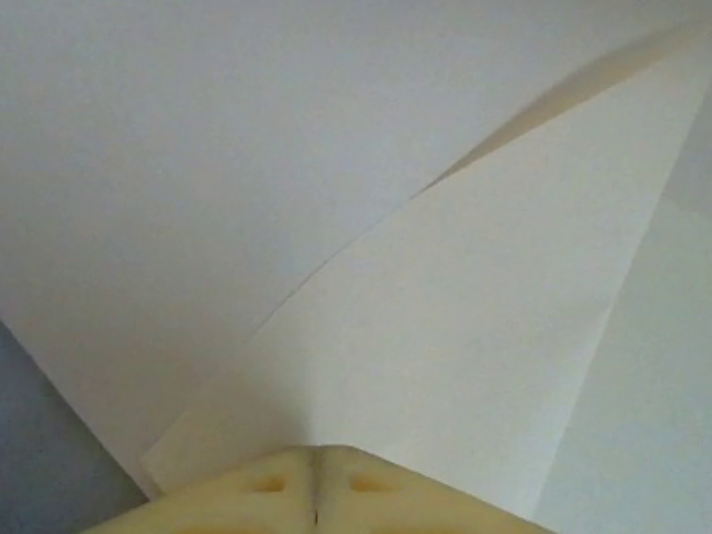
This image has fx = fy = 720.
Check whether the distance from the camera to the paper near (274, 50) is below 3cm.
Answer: no
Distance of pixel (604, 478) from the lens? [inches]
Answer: 5.9in
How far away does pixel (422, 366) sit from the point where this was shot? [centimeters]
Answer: 10.6cm
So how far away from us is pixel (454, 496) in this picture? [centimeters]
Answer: 7.9cm
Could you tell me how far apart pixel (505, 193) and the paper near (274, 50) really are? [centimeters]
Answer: 4.7cm
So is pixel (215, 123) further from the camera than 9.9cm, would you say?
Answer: no
